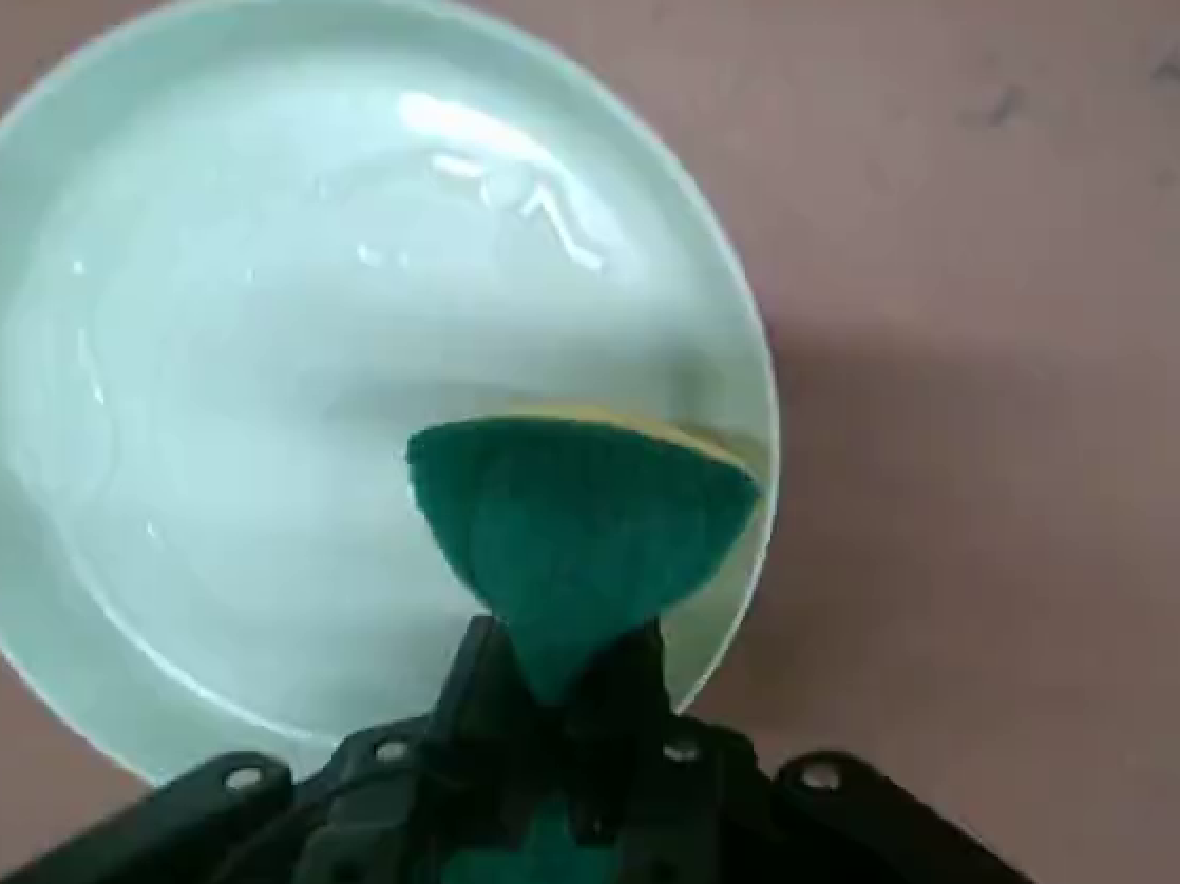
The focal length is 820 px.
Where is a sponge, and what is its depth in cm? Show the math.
Pixel: (579, 517)
Edges: (531, 412), (662, 613)
Apparent size = sqrt((662 - 531)**2 + (613 - 412)**2) = 240 px
Actual size ~ 3.8 cm
Distance = focal length * actual size / apparent size = 820 * 3.8 / 240 = 13.0 cm
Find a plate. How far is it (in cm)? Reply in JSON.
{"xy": [302, 222], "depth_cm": 17.8}
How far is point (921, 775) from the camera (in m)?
0.194
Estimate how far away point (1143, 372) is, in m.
0.173
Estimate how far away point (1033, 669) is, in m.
0.187
